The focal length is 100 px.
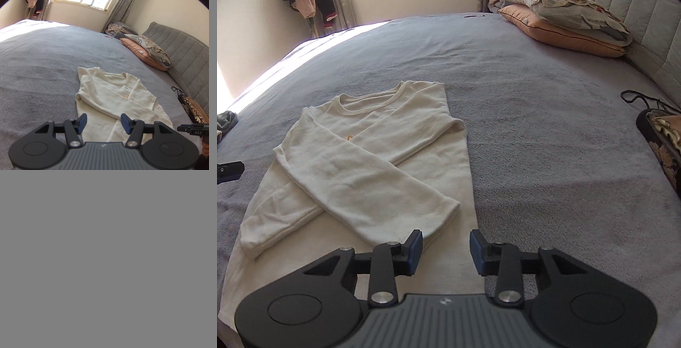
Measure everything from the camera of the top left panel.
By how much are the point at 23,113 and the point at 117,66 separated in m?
0.476

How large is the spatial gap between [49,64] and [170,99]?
25.34 inches

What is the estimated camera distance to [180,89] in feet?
2.464

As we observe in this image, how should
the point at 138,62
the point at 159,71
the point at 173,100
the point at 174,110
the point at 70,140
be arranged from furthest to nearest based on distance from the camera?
1. the point at 159,71
2. the point at 138,62
3. the point at 173,100
4. the point at 174,110
5. the point at 70,140

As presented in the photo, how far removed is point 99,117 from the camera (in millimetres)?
230

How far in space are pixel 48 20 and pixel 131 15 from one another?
6.814 feet

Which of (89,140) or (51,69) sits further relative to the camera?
(51,69)

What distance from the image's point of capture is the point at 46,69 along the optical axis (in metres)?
0.278

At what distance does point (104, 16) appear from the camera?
1865mm

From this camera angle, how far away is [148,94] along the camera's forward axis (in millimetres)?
391

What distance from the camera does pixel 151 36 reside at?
1268mm

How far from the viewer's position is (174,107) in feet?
1.468

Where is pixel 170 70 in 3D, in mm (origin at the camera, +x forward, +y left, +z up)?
(924, -766, 257)

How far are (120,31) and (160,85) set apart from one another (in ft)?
5.217

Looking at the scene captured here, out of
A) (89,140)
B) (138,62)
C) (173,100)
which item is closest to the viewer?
(89,140)

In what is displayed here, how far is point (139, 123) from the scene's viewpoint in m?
0.092

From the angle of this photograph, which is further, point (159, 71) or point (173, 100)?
point (159, 71)

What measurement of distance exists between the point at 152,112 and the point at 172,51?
43.03 inches

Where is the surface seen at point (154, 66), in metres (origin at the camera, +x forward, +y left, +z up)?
(0.888, -0.520, 0.259)

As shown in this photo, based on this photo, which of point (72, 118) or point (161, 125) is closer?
point (161, 125)

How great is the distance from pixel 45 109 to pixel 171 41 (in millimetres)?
1481

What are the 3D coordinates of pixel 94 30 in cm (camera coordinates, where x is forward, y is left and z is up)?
(206.5, 23.9, 154.7)
